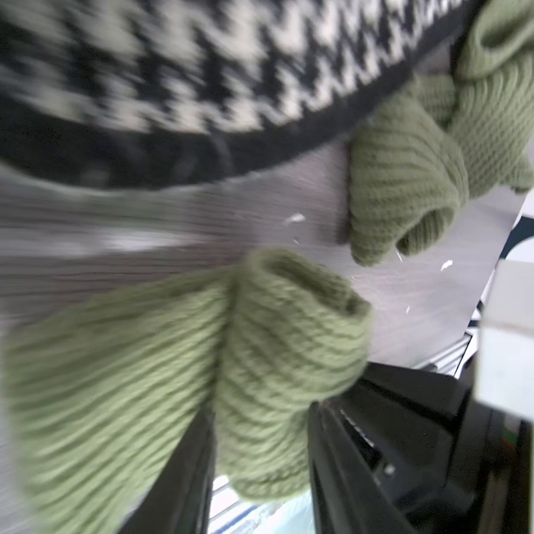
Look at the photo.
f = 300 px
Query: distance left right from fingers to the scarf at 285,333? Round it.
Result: Roughly 1 cm right.
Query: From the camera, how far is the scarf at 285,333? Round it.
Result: Approximately 11 cm.
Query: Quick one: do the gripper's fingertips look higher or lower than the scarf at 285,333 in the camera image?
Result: The gripper's fingertips are lower in the camera image.
